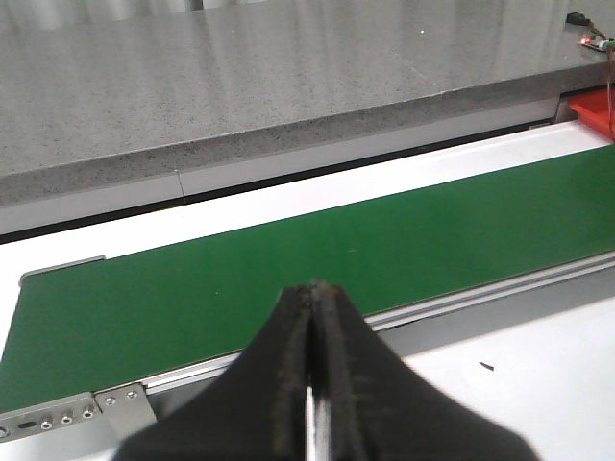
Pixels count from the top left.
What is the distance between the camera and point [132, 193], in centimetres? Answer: 62.0 cm
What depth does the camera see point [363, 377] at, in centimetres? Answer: 7.5 cm
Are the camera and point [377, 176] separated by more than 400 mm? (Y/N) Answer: Y
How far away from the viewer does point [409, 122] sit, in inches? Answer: 26.5 in
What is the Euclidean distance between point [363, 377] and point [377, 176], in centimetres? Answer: 60.9 cm
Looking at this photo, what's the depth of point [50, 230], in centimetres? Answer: 62.0 cm
